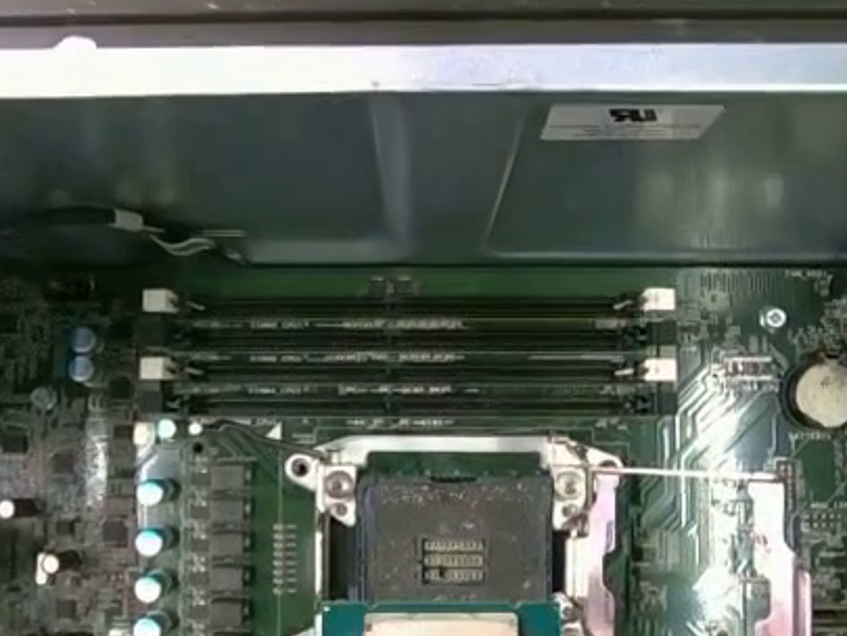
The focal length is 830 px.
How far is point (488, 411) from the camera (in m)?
0.255
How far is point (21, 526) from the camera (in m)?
0.258
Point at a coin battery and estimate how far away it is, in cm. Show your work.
Pixel: (820, 392)
Edge pixels: (825, 358), (825, 429)
Size in pixels = 429 - 358 = 71 px
Actual size ≈ 2.1 cm
Depth = focal length · actual size / size in pixels = 830 · 2.1 / 71 = 24.5 cm
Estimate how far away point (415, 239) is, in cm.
23.6
